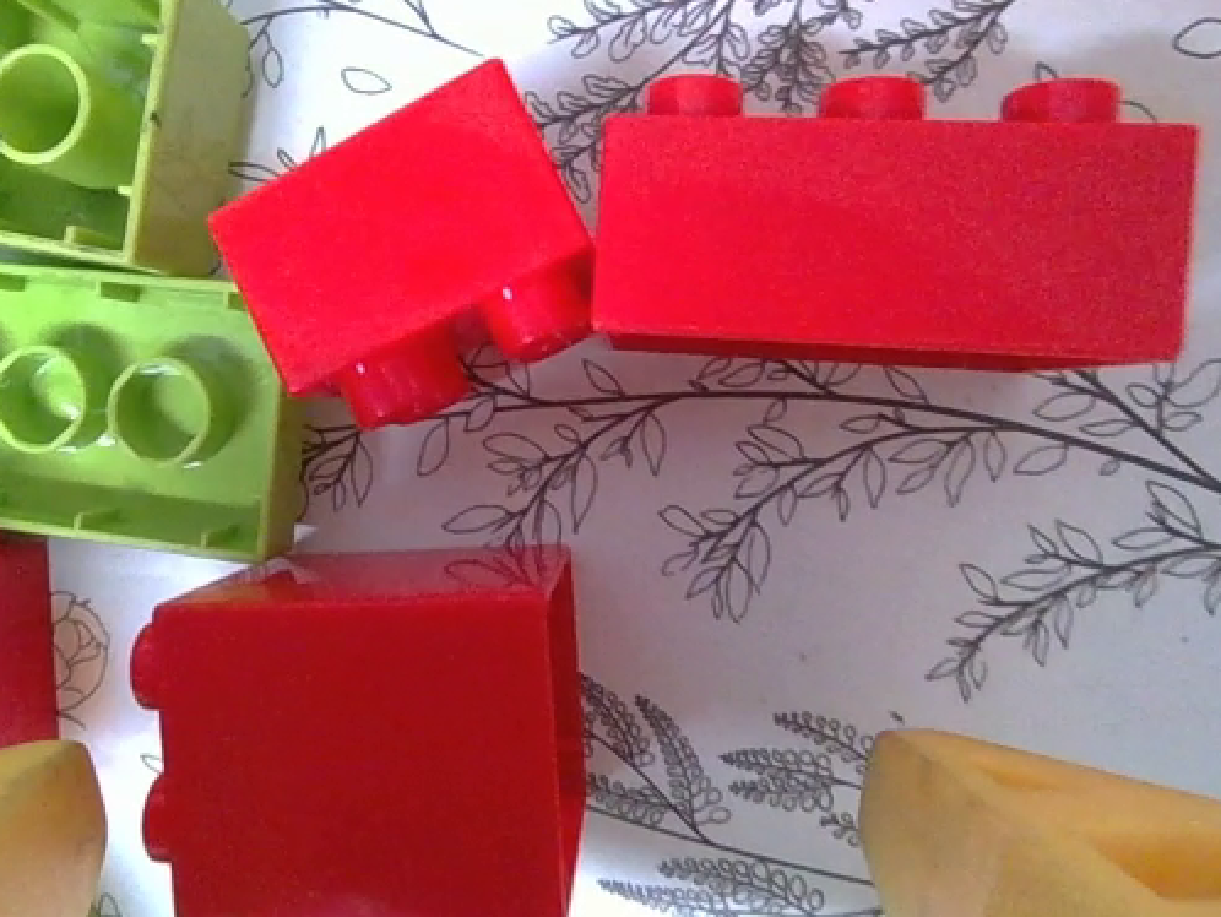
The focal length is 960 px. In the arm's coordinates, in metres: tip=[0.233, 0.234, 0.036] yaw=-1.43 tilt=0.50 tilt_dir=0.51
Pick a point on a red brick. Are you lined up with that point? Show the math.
Red brick: pixel (368, 736)
Spot straight below the gripper: (482, 780)
Gap right in the picture ≈ -0.009 m
Gap up in the picture ≈ 0.006 m
Picture right, in the arm's axes = (cos(yaw), sin(yaw)) = (cos(-1.43), sin(-1.43)) = (0.140, -0.990)
Picture up, in the arm's axes = (-sin(yaw), cos(yaw)) = (0.990, 0.140)
Move = gap right * picture right + gap up * picture up = -0.009 * (0.140, -0.990) + 0.006 * (0.990, 0.140) = (0.005, 0.010) m
Target = tip + move = (0.233, 0.234) + (0.005, 0.010) = (0.238, 0.244) m
Distance to move = sqrt(0.005^2 + 0.010^2) = 0.011 m
Lined up (within 0.02 m)? 0.011 < 0.02, so yes
